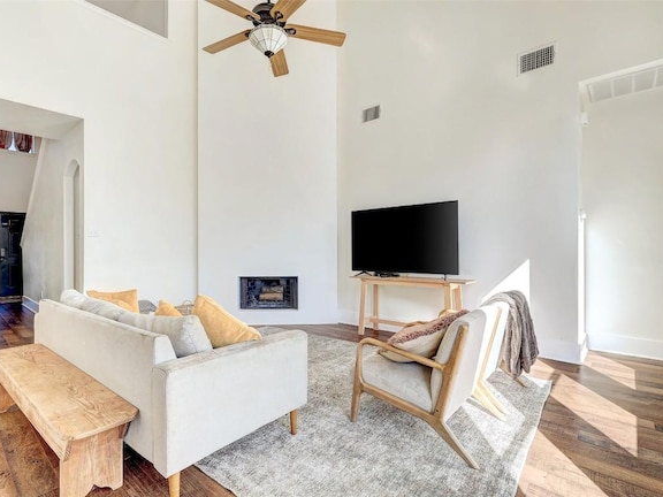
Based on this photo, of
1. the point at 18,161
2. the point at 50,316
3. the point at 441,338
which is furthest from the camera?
the point at 18,161

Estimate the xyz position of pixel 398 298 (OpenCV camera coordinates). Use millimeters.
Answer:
(934, 700, 4783)

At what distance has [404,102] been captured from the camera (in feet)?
15.5

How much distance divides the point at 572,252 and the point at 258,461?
3.46m

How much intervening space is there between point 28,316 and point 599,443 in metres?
7.73

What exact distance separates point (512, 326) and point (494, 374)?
35.2 inches

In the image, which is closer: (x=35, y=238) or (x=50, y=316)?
(x=50, y=316)

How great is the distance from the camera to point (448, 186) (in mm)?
4333

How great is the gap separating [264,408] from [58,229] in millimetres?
5232

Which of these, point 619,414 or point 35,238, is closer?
point 619,414

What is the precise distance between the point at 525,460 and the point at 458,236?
103 inches

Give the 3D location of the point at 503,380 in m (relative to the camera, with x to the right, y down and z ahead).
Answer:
(1.51, 1.16, 3.03)

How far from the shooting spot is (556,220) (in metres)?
3.59

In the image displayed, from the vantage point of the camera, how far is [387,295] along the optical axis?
4909 mm

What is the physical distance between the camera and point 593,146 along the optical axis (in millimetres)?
4015

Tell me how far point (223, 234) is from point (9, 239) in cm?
685

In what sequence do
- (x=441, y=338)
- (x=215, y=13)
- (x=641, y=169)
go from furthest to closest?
(x=215, y=13) > (x=641, y=169) > (x=441, y=338)

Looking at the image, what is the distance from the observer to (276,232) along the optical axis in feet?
17.3

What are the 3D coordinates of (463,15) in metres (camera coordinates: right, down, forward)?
(1.61, -2.85, 4.20)

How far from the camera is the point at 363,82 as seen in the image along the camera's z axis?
16.9 ft

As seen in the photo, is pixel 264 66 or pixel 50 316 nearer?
pixel 50 316

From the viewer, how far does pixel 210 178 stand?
525 centimetres

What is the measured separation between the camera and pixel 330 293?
538 centimetres
